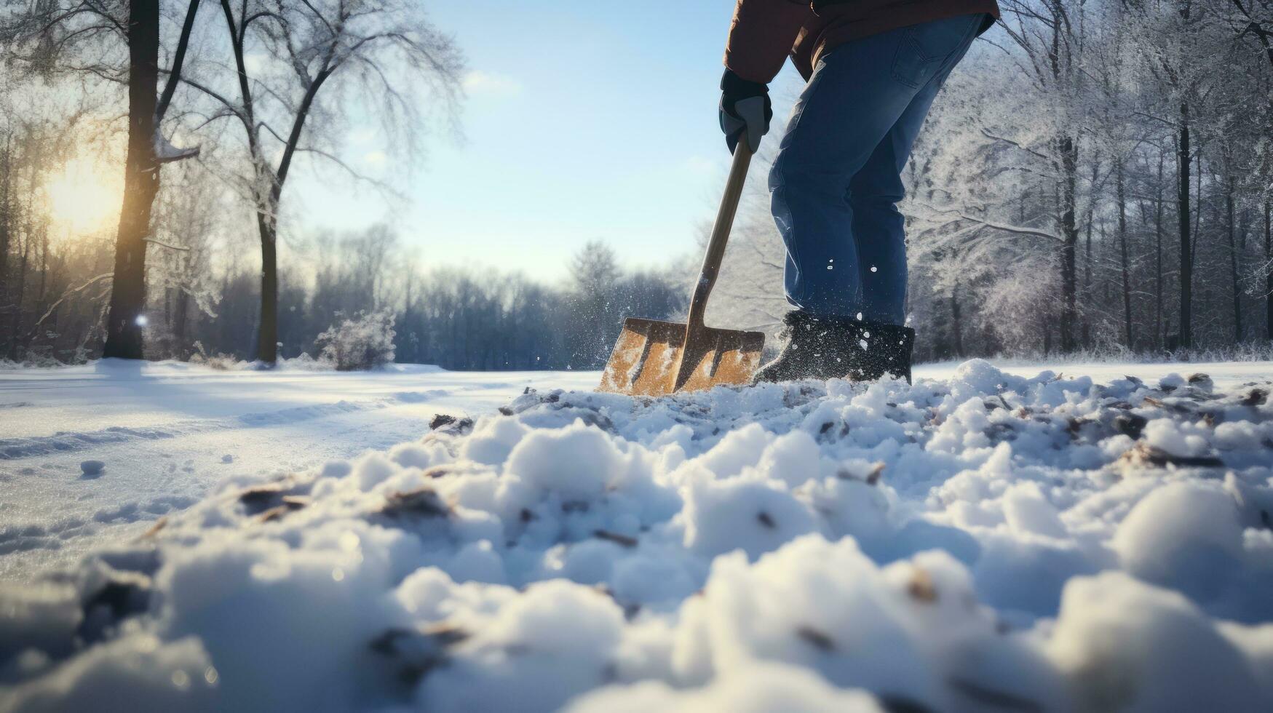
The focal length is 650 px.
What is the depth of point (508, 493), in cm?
75.7
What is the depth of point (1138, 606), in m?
0.539
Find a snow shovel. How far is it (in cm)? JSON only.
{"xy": [689, 341], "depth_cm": 209.2}
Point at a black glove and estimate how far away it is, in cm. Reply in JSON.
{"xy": [744, 110], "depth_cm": 183.4}
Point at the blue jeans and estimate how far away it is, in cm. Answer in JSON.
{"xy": [858, 167], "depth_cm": 167.0}
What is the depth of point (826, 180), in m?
1.647
